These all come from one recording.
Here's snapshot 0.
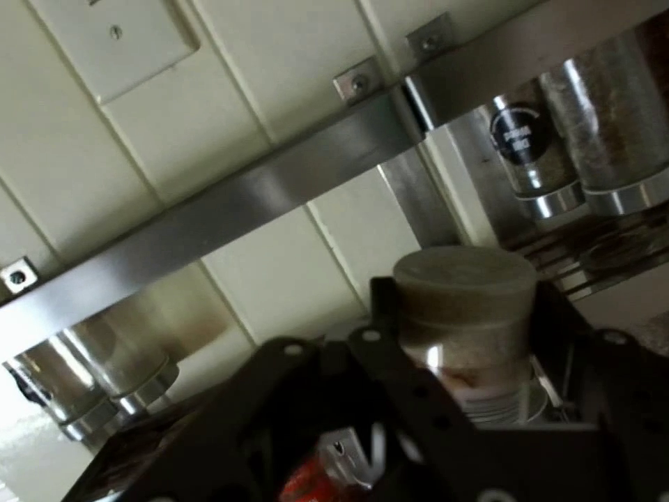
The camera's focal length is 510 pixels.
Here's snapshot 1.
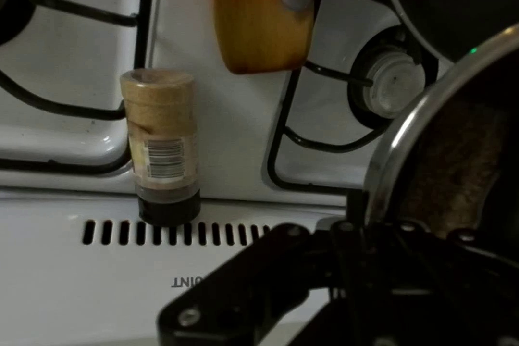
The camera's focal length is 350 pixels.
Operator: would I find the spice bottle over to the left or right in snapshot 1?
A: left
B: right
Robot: A: left
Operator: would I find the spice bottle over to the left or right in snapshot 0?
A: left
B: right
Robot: B: right
